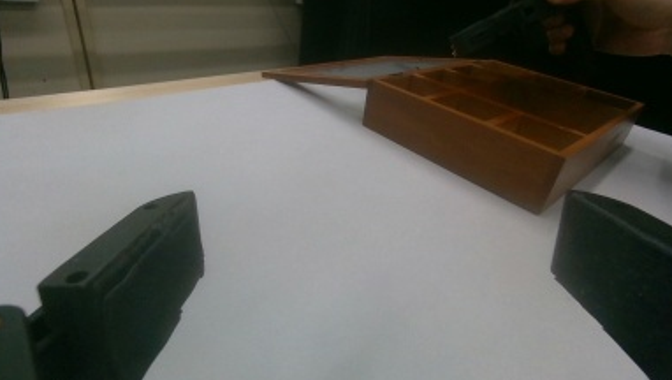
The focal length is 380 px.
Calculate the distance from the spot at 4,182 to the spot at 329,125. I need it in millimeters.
~262 mm
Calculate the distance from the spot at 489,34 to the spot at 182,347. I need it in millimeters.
~382 mm
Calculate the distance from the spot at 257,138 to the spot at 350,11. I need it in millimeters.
~930 mm
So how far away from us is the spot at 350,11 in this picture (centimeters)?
~113.3 cm
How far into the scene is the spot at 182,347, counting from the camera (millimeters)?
~171 mm
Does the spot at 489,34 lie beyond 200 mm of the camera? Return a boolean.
true
